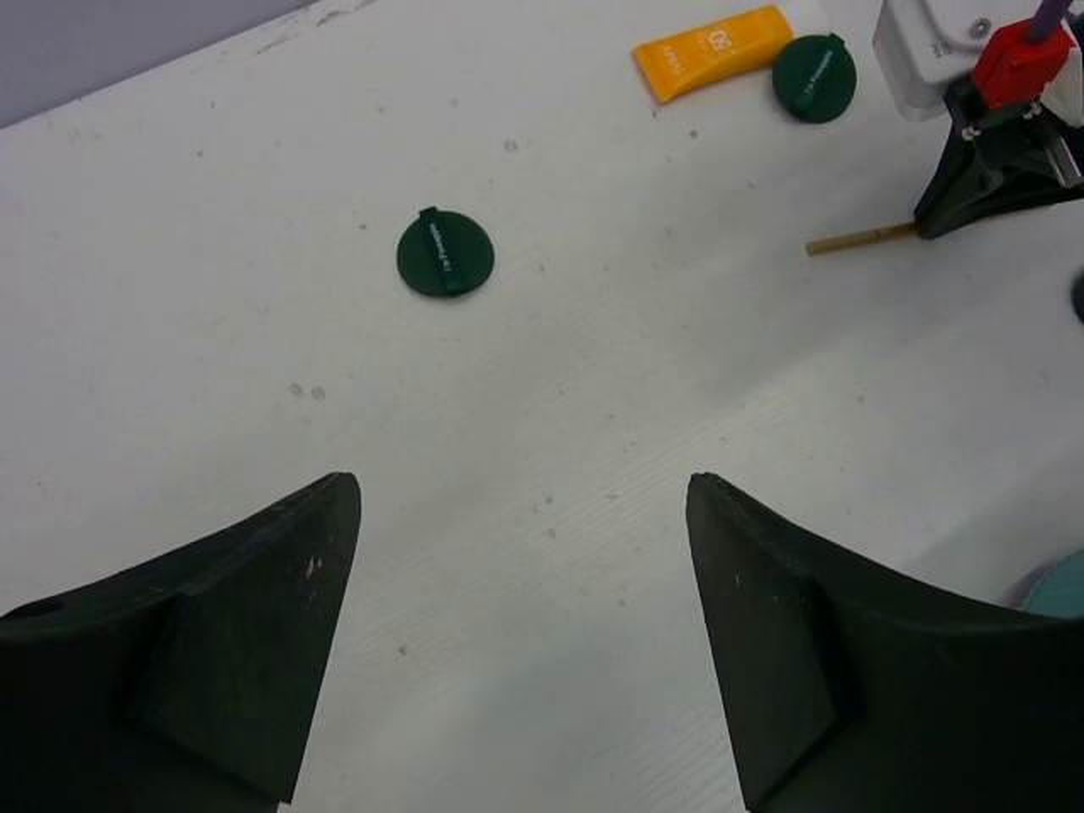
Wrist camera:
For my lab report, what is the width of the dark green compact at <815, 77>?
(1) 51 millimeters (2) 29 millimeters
(1) 51 millimeters
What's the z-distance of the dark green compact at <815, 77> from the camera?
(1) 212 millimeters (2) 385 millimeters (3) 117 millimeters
(2) 385 millimeters
